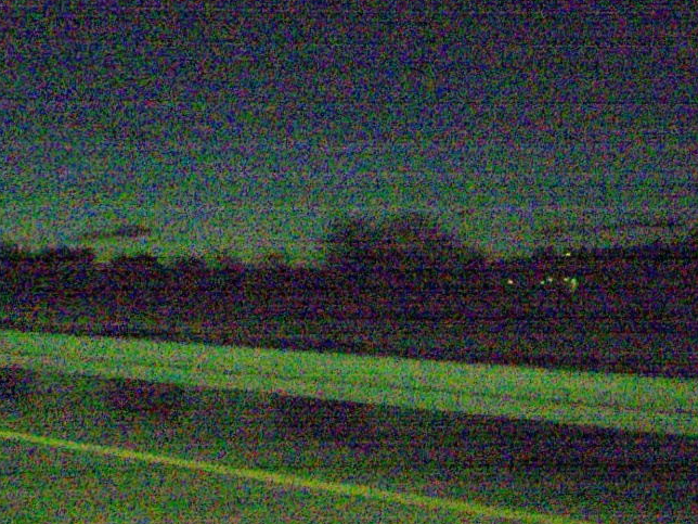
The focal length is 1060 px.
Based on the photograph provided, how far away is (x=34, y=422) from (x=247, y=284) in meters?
28.9

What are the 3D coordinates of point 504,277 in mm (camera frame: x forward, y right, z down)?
(48681, 7142, 681)

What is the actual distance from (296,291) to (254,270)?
1.63m

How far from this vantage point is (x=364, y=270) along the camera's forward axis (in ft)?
143

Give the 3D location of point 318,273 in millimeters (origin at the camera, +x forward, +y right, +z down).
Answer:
(41670, -1052, 438)

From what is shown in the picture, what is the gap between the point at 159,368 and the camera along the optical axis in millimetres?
8716

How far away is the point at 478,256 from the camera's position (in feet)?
158

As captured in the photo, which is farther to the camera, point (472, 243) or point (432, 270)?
point (472, 243)

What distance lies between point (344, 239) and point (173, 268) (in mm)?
10307

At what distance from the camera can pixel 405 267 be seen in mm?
44887

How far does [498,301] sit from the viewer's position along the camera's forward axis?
47.8m

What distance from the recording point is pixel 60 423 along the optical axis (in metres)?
9.21

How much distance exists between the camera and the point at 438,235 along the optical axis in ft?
152

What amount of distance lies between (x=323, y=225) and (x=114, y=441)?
38.1m

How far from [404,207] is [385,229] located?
1520 millimetres

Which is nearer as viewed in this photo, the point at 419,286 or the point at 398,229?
the point at 419,286

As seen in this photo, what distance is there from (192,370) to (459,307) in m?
35.8

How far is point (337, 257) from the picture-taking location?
151 ft

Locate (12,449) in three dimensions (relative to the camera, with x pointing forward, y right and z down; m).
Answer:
(8.10, -2.26, 1.25)

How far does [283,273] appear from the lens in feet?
126
